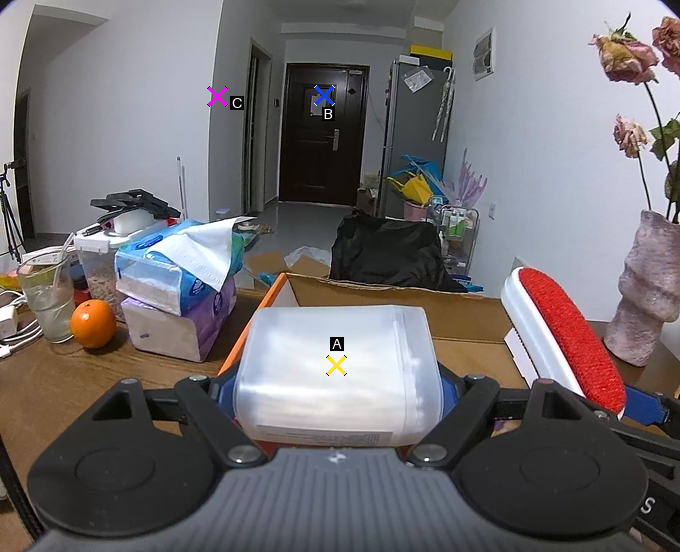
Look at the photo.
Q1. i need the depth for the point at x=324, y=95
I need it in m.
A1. 3.87 m

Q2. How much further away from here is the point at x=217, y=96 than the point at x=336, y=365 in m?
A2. 2.04 m

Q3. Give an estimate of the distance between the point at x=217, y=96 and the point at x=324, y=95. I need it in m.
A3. 2.17 m

